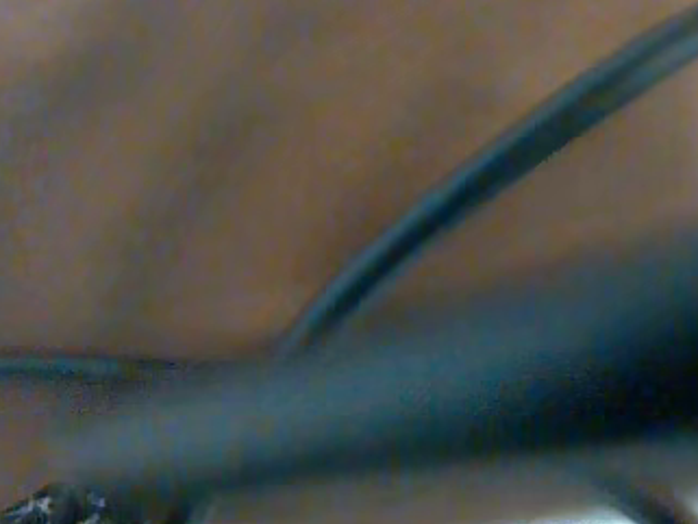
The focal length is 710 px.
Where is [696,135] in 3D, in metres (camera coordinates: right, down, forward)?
(0.053, -0.019, 0.100)

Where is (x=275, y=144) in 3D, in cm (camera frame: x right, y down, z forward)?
(-1.0, -1.7, 10.3)

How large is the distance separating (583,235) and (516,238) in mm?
10

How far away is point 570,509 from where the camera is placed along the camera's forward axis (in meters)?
0.11

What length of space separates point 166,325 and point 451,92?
0.172 ft

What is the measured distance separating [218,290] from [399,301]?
2.6 cm

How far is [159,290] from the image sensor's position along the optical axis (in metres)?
0.10

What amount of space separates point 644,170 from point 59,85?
0.08m

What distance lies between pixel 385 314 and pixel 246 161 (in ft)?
0.10

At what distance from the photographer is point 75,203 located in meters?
0.10

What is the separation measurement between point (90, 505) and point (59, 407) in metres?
0.02

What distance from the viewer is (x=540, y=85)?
101mm

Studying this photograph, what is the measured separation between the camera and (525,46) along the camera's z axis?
3.95 inches

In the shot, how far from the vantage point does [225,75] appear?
0.10m

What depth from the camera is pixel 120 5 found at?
10.3 cm

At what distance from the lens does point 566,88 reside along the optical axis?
100 millimetres

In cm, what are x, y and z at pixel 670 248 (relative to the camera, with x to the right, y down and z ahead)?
(5.0, -0.2, 10.3)

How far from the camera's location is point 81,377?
10.6cm
